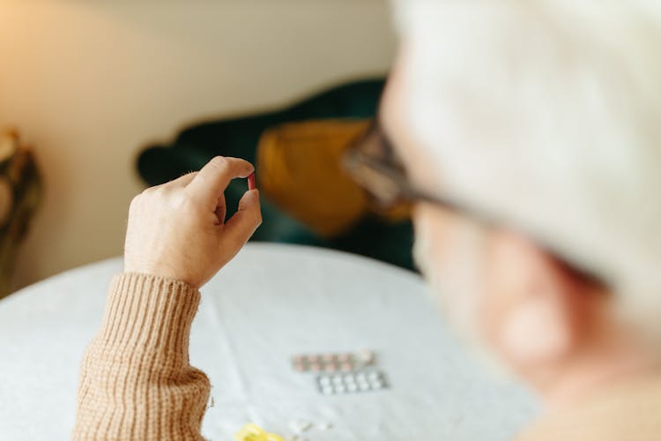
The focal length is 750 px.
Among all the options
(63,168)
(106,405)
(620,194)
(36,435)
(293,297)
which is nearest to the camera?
(620,194)

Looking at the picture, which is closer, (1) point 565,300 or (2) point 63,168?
(1) point 565,300

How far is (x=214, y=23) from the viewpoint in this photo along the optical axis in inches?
99.0

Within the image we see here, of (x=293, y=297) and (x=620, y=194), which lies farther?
(x=293, y=297)

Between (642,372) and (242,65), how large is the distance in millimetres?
2232

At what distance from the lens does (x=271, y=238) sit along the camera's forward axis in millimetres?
2039

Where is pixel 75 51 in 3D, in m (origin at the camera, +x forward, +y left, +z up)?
(2.32, 0.79, 0.52)

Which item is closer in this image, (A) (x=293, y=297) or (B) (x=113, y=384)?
(B) (x=113, y=384)

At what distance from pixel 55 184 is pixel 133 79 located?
43 cm

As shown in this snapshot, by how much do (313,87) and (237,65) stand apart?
1.04 feet

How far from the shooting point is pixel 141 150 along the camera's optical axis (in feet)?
8.07

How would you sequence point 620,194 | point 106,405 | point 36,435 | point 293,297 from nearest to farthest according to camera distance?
point 620,194 → point 106,405 → point 36,435 → point 293,297

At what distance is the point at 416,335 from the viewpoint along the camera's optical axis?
1425mm

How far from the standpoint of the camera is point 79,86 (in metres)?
2.36

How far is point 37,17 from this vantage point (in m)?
2.24

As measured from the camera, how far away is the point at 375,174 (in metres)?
0.61

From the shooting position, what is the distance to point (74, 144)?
2.43 metres

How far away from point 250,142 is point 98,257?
657 millimetres

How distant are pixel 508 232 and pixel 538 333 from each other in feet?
0.24

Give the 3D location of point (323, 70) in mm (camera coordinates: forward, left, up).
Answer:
(2783, 25, 559)

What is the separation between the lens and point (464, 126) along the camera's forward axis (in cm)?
52

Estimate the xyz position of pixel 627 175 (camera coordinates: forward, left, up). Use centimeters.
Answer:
(48, -19, 3)

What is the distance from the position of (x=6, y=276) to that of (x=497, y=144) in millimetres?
2086
